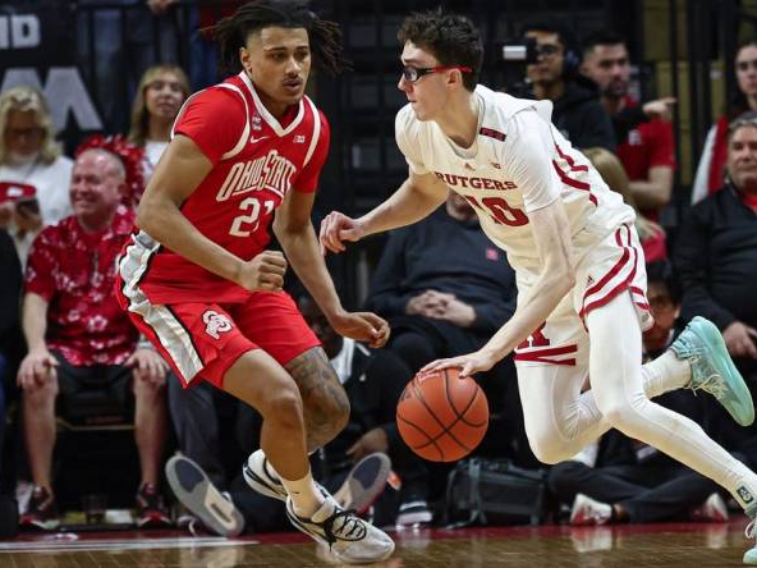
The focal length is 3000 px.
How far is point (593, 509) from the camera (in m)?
13.860
